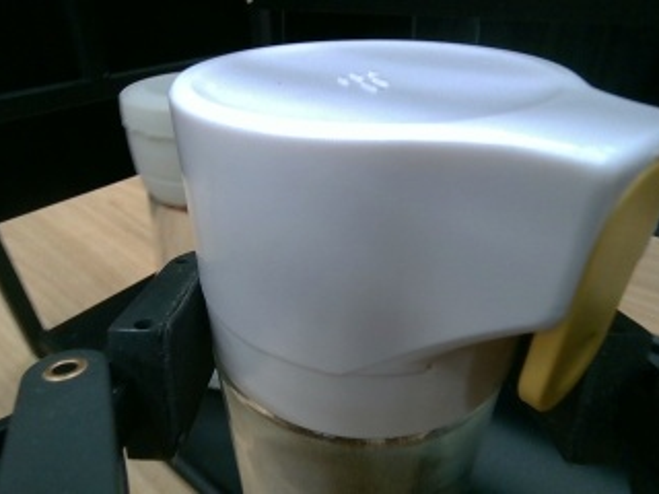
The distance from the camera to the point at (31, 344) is 24 centimetres.
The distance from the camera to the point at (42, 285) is 30 centimetres.
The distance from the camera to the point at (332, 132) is 4 centimetres.
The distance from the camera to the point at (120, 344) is 7 centimetres.
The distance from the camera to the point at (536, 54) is 168 centimetres.
